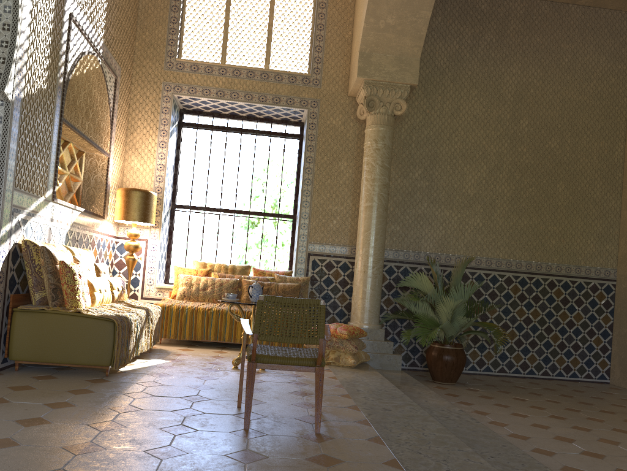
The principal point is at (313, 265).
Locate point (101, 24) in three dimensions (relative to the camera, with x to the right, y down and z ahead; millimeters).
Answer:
(-3523, -3996, 9003)

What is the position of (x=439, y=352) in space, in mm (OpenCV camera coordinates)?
(2354, 1619, 10095)

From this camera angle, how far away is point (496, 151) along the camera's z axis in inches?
467

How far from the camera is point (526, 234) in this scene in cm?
1189

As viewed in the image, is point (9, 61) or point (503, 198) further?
point (503, 198)

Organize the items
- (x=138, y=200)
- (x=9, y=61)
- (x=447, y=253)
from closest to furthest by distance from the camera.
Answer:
(x=9, y=61)
(x=138, y=200)
(x=447, y=253)

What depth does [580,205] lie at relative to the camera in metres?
12.0

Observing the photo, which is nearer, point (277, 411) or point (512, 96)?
point (277, 411)

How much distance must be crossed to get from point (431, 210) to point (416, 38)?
3.47 metres

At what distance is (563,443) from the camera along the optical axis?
6649 millimetres

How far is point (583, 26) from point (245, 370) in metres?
10.7

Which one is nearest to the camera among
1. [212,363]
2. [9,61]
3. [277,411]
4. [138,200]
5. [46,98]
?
[277,411]

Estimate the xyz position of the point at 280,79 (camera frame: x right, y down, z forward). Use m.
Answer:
(-0.69, -3.93, 11.44)

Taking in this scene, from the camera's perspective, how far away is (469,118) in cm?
1182

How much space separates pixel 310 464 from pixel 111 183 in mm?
7922

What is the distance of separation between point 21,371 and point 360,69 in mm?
7797

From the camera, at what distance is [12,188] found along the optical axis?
250 inches

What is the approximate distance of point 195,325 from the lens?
9859 mm

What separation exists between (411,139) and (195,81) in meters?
4.72

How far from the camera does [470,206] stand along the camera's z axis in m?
11.8

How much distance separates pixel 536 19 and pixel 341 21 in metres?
4.37

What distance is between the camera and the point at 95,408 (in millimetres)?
5137

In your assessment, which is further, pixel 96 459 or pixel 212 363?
pixel 212 363
